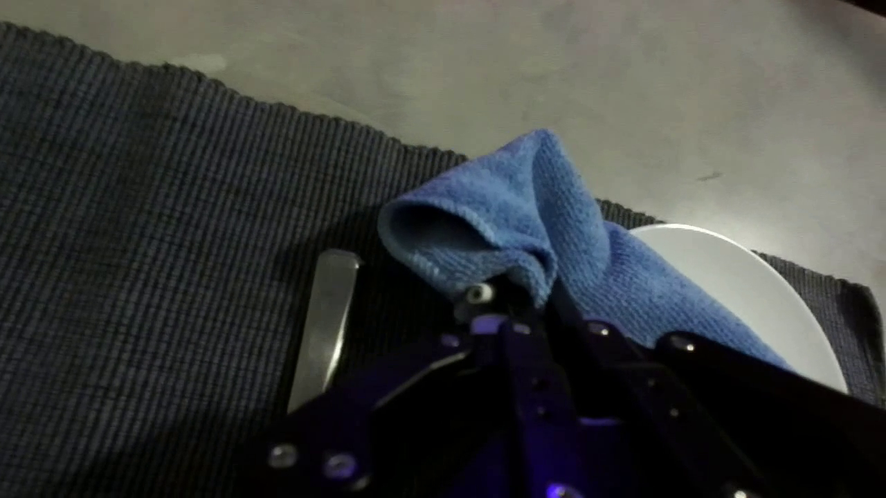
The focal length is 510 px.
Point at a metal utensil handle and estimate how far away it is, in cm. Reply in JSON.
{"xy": [324, 326], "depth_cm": 16.9}
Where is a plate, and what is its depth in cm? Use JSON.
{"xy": [741, 283], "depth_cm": 21.8}
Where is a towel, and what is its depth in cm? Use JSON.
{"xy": [574, 228], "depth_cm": 16.3}
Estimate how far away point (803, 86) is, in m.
0.292
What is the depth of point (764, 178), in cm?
25.9
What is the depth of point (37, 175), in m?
0.159
